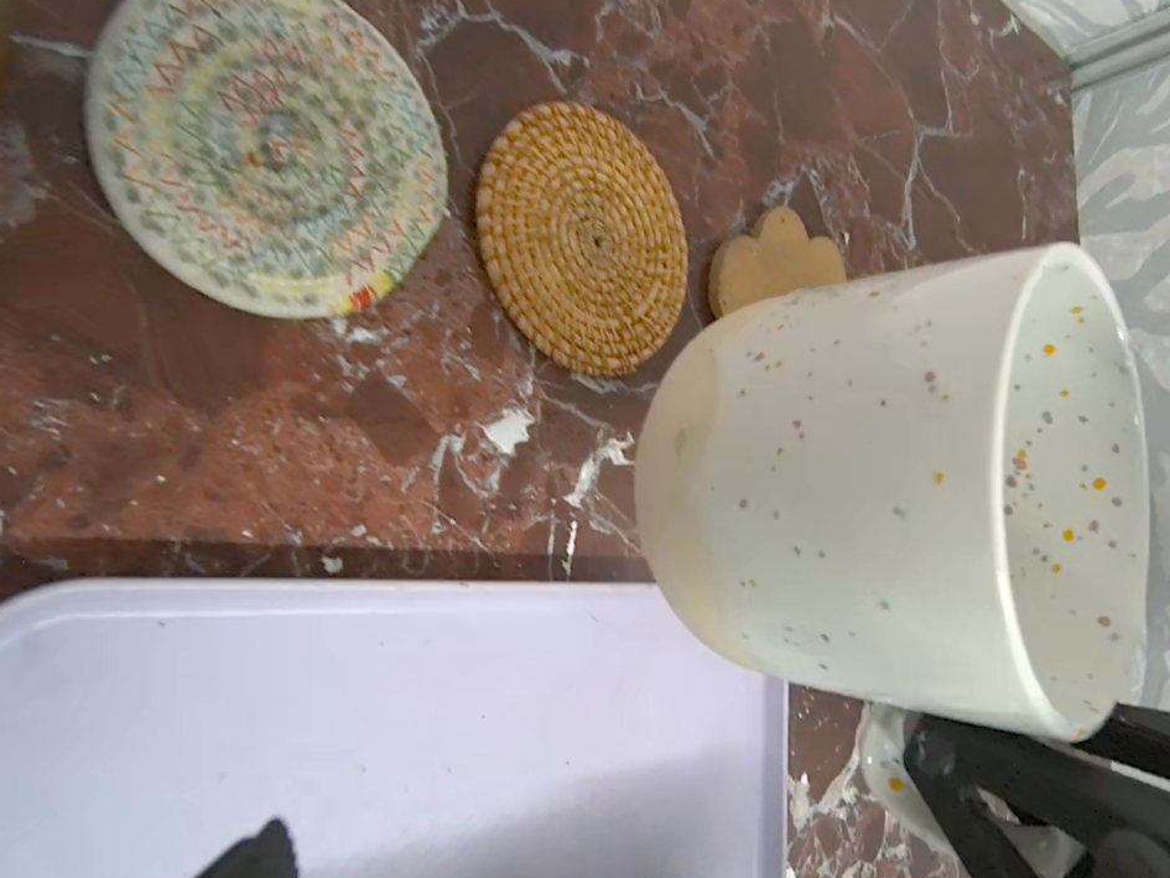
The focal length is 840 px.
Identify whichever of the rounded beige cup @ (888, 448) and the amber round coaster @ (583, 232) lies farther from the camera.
The amber round coaster
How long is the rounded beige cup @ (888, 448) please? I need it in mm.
Approximately 119 mm
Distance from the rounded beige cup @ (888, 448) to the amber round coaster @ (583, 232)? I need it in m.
Approximately 0.228 m
